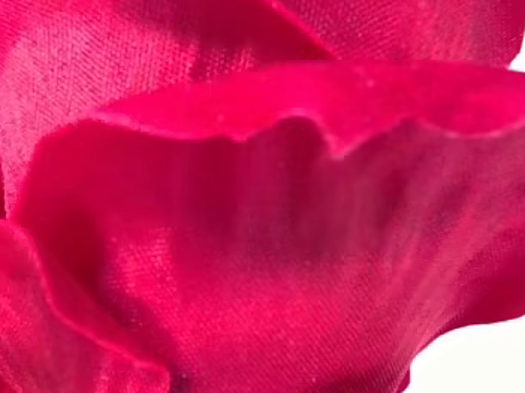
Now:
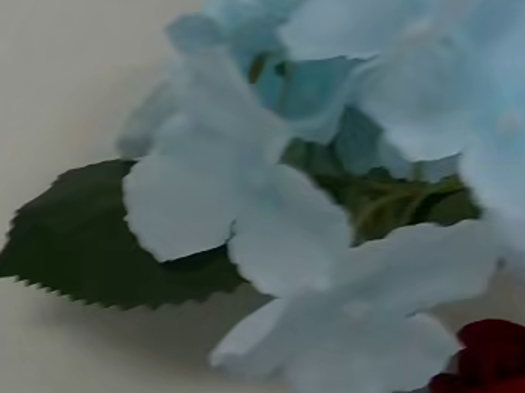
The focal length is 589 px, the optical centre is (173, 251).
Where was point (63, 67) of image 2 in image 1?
out of view
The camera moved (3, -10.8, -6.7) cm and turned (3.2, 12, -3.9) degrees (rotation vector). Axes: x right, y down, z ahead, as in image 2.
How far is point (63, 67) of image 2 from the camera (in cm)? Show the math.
Same point in image 1: out of view, so can't triangulate
Estimated depth ≈ 21.6 cm
